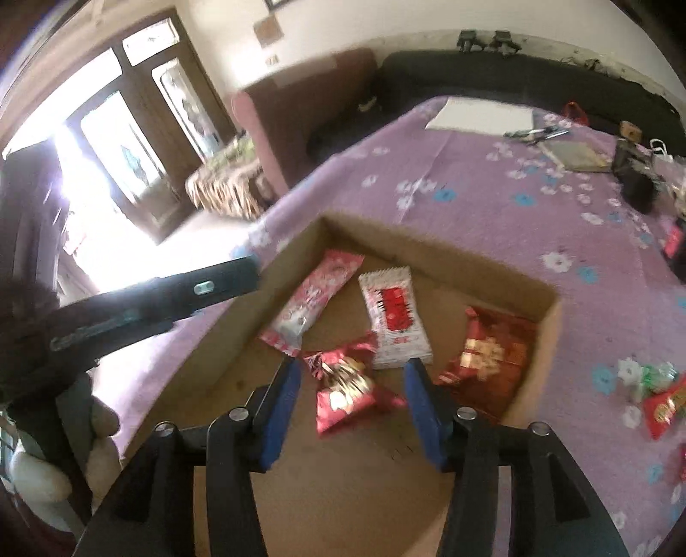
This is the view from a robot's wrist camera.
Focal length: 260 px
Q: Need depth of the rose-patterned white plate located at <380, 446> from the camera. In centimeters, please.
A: I don't see any rose-patterned white plate in this image.
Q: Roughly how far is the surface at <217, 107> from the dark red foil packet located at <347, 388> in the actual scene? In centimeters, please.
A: around 337.2 cm
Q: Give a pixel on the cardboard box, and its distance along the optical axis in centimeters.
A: <545, 300>, 12.8 cm
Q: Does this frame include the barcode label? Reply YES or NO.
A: NO
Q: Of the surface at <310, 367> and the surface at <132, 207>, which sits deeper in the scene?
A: the surface at <132, 207>
